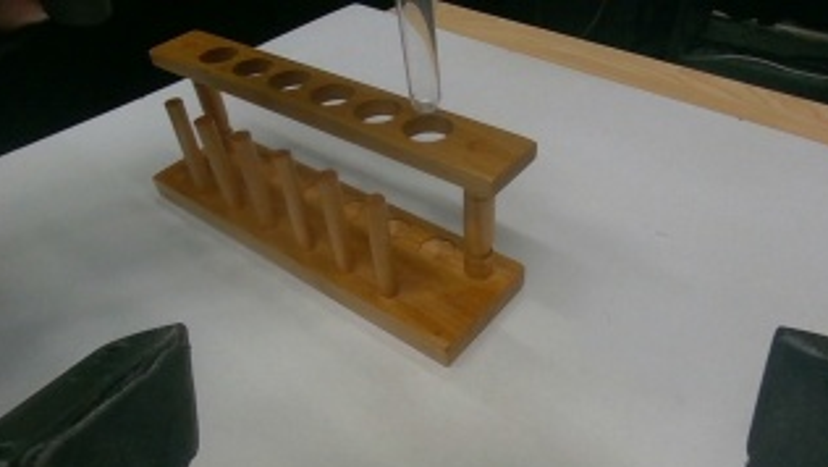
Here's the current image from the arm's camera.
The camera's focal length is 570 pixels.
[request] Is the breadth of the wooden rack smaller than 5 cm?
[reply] No
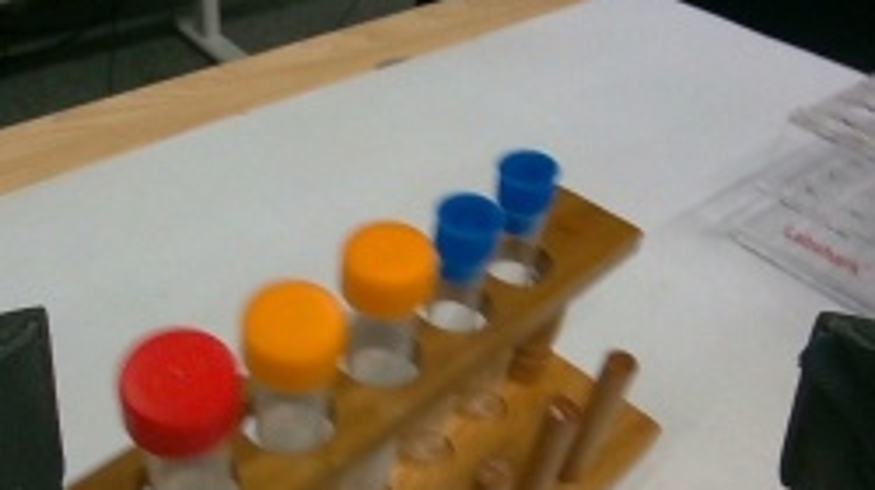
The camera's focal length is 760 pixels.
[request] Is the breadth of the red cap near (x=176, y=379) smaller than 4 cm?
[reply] Yes
